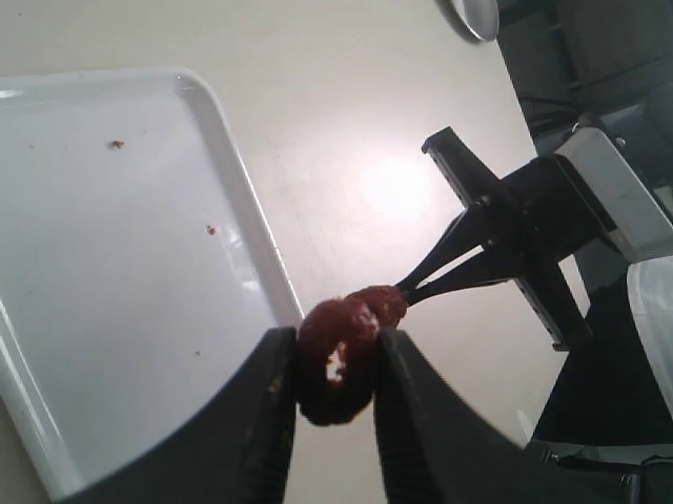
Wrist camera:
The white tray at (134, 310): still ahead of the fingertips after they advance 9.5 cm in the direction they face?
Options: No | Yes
Yes
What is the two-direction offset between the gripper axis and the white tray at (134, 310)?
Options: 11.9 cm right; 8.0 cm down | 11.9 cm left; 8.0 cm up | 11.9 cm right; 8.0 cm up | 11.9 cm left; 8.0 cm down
11.9 cm left; 8.0 cm down
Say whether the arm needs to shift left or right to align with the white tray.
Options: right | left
left
